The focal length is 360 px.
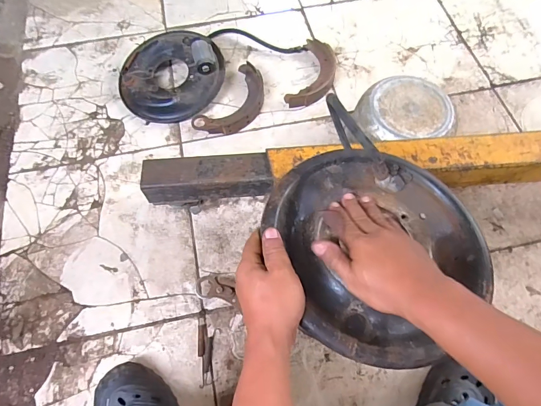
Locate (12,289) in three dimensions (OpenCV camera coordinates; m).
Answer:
(-0.514, 0.172, 0.711)

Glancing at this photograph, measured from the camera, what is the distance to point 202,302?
2.312 ft

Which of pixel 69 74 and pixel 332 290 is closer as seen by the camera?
pixel 332 290

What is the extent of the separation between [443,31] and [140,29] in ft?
2.758

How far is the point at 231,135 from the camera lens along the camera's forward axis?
863 mm

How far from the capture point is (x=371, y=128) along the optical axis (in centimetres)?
74.4

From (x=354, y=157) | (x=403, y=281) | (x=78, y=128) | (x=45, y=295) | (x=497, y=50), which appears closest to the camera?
(x=403, y=281)

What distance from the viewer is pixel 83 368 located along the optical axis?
65.4 centimetres

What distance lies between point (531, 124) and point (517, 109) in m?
0.046

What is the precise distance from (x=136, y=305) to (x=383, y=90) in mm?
665

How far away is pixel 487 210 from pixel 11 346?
39.10 inches

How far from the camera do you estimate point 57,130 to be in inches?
34.16

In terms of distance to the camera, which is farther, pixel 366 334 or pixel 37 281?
pixel 37 281

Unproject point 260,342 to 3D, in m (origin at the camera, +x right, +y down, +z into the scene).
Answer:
(-0.009, 0.126, 0.329)

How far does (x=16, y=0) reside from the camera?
1.038 meters

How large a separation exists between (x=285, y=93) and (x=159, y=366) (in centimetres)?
67.0

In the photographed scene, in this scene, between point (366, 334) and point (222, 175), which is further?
point (222, 175)

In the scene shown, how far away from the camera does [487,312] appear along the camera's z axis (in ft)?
0.966

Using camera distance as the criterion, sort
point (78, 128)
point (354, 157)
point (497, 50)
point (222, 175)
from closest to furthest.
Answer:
point (354, 157)
point (222, 175)
point (78, 128)
point (497, 50)

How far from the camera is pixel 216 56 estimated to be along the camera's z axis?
898mm

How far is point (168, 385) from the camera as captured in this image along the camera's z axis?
63.3 centimetres

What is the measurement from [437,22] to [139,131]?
859 mm

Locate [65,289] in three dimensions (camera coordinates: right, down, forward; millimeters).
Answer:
(-409, 174, 717)
